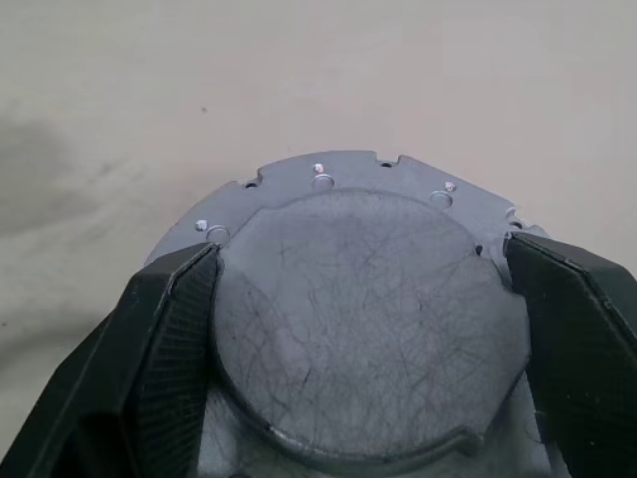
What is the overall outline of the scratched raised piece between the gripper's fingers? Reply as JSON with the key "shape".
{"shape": "roughly round"}
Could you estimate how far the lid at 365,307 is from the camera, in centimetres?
9.3 cm
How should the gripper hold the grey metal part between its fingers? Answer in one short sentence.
Grip it evenly by opposite sides of its raised edge, firmly enough that it doesn't slip or tilt.
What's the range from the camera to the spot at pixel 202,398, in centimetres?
8.6 cm
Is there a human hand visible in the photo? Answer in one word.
No
